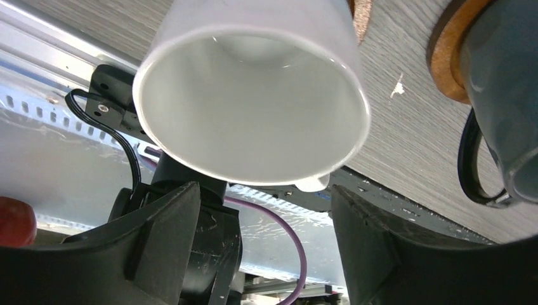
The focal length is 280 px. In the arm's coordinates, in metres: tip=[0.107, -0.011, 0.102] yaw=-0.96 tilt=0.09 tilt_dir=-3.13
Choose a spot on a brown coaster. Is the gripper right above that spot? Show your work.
Brown coaster: pixel (439, 61)
Where the gripper would land: (271, 76)
Error right in the picture ~ 0.107 m
Error up in the picture ~ 0.025 m
Picture right, in the arm's axes = (cos(yaw), sin(yaw)) = (cos(-0.96), sin(-0.96)) = (0.574, -0.819)
Picture up, in the arm's axes = (-sin(yaw), cos(yaw)) = (0.819, 0.574)
Move = error right * picture right + error up * picture up = 0.107 * (0.574, -0.819) + 0.025 * (0.819, 0.574) = (0.082, -0.073) m
New position = tip + move = (0.107, -0.011) + (0.082, -0.073) = (0.189, -0.084) m
Distance to move = sqrt(0.082**2 + (-0.073)**2) = 0.110 m
Lined up (within 0.02 m)? 0.110 >= 0.02, so no
